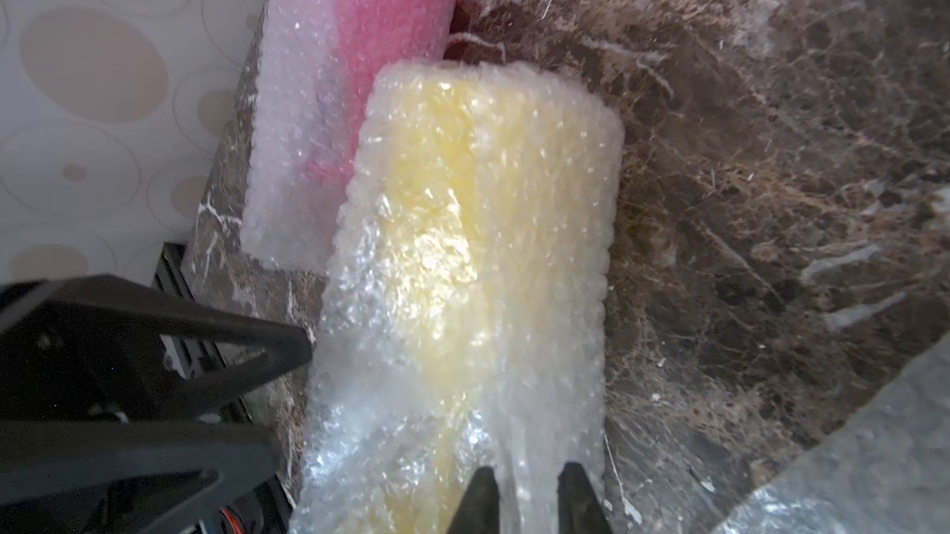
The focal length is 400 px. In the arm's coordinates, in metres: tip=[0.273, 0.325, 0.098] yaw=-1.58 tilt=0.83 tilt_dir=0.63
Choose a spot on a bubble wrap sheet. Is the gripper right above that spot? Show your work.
Bubble wrap sheet: at (937, 511)
Going straight down, the gripper lands at: (642, 422)
Error right in the image ≈ 0.086 m
Error up in the image ≈ -0.012 m
Image right, in the arm's axes = (cos(yaw), sin(yaw)) = (cos(-1.58), sin(-1.58)) = (-0.009, -1.000)
Image up, in the arm's axes = (-sin(yaw), cos(yaw)) = (1.000, -0.009)
Move = error right × image right + error up × image up = 0.086 × (-0.009, -1.000) + (-0.012) × (1.000, -0.009) = (-0.013, -0.086) m
Goal = tip + move = (0.273, 0.325) + (-0.013, -0.086) = (0.260, 0.239) m
Length of the move = √((-0.013)² + (-0.086)²) = 0.087 m
Lined up (within 0.02 m)? 0.087 ≥ 0.02, so no
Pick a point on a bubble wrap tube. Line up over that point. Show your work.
Bubble wrap tube: at (456, 379)
Going straight down, the gripper lands at: (642, 422)
Error right in the image ≈ -0.037 m
Error up in the image ≈ 0.020 m
Image right, in the arm's axes = (cos(yaw), sin(yaw)) = (cos(-1.58), sin(-1.58)) = (-0.009, -1.000)
Image up, in the arm's axes = (-sin(yaw), cos(yaw)) = (1.000, -0.009)
Move = error right × image right + error up × image up = -0.037 × (-0.009, -1.000) + 0.020 × (1.000, -0.009) = (0.020, 0.037) m
Goal = tip + move = (0.273, 0.325) + (0.020, 0.037) = (0.293, 0.362) m
Length of the move = √(0.020² + 0.037²) = 0.042 m
Lined up already (within 0.02 m)? 0.042 ≥ 0.02, so no
